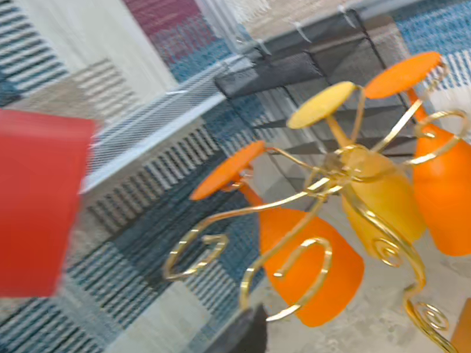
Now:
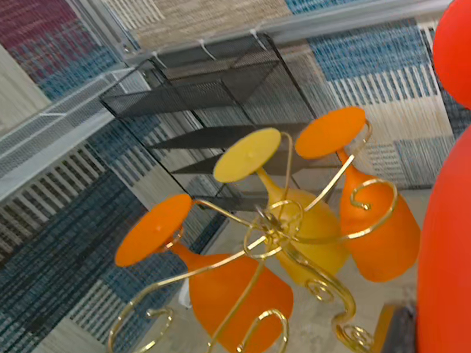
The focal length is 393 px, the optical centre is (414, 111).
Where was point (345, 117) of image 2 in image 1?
[418, 62]
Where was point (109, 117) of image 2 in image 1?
[221, 97]
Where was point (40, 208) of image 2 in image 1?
[164, 177]
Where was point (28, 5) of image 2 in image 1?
[165, 0]
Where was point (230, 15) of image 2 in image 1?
out of view
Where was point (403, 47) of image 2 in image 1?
out of view
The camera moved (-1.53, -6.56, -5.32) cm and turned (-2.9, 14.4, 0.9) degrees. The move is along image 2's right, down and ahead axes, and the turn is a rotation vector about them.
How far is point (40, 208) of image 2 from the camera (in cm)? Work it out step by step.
Match in image 1: (164, 177)
Lens distortion: small, but non-square pixels can throw off triangulation
Depth ≈ 69.4 cm
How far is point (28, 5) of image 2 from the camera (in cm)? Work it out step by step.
Match in image 1: (165, 0)
Lens distortion: small, but non-square pixels can throw off triangulation
Depth ≈ 70.4 cm
